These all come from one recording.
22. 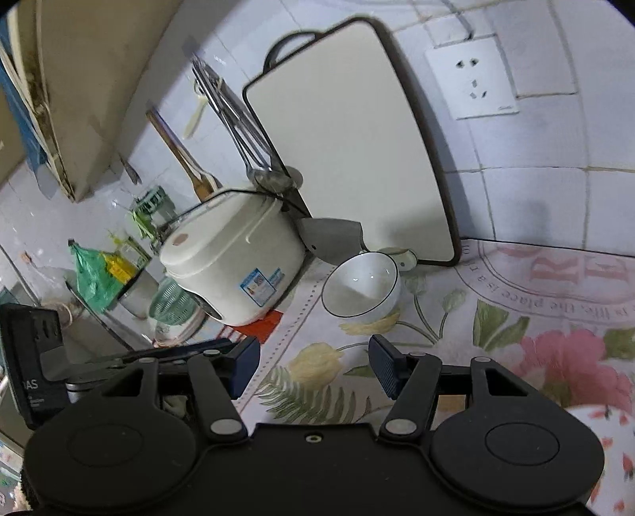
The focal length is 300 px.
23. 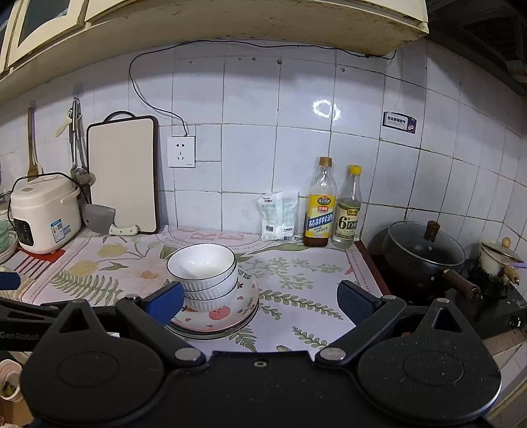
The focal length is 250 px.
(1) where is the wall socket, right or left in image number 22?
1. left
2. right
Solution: 2
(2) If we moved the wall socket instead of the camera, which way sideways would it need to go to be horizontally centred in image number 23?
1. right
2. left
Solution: 1
